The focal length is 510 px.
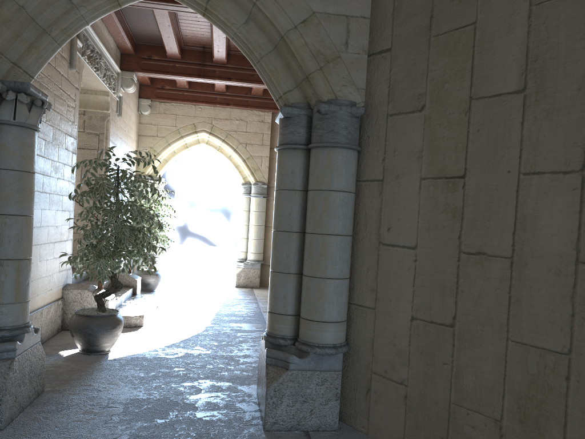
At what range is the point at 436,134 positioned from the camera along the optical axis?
2390 millimetres

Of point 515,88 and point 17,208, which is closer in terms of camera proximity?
point 515,88

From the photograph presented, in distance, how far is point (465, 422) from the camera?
222 cm

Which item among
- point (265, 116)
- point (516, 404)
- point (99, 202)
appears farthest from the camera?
point (265, 116)

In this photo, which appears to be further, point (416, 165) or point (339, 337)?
point (339, 337)

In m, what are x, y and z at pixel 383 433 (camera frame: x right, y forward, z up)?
(0.47, 2.60, -0.98)

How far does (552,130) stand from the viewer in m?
1.95

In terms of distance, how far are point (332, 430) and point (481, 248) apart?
4.16 feet

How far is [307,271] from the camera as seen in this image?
2732mm

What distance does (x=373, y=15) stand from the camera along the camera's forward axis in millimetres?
2753

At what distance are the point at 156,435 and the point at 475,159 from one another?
2.02 m

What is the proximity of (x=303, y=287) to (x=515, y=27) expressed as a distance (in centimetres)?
158

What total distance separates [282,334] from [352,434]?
65cm

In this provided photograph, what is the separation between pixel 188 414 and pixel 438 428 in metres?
1.36

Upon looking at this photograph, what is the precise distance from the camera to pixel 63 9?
2.62 meters

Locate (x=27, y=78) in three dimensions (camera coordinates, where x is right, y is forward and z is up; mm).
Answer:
(-1393, 2662, 868)

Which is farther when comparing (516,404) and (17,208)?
(17,208)

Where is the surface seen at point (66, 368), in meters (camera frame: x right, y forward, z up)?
(-1.58, 3.53, -0.87)

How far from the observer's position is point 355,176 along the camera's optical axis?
273 cm

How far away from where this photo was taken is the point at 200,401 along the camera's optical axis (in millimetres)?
3046

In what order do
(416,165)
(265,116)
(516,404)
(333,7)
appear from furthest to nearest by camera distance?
1. (265,116)
2. (333,7)
3. (416,165)
4. (516,404)

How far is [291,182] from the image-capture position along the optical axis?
2802 mm

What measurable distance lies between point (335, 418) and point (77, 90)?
3.85 metres
